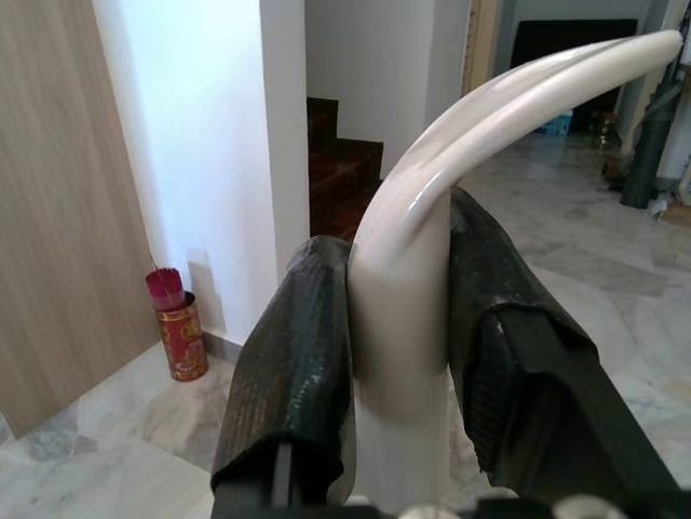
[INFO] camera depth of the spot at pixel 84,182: 994mm.
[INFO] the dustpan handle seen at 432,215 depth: 69mm.
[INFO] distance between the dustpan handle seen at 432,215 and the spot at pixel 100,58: 1135mm.
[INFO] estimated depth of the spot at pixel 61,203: 959mm.
